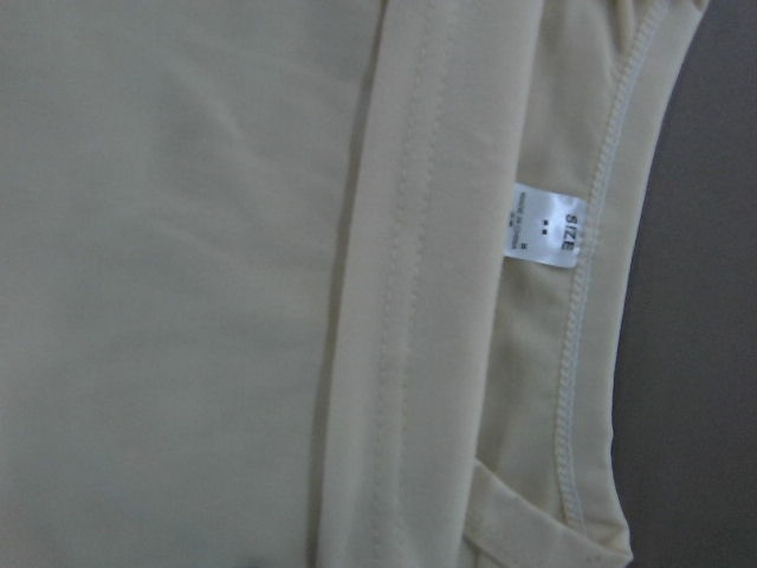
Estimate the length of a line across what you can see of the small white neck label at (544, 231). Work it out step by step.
True span ≈ 2.0 cm
Opposite edges: (538, 261), (552, 193)
Apparent span = sqrt((552 - 538)^2 + (261 - 193)^2) = 69 px
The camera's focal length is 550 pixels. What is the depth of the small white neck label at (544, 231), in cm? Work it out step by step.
Depth = focal length * true span / apparent span = 550 * 2.0 / 69 = 15.9 cm
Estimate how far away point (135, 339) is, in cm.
13.8
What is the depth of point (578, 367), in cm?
15.3
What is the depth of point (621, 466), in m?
0.159
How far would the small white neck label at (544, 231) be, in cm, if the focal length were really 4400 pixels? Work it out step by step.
Depth = focal length * true span / apparent span = 4400 * 2.0 / 69 = 127.5 cm
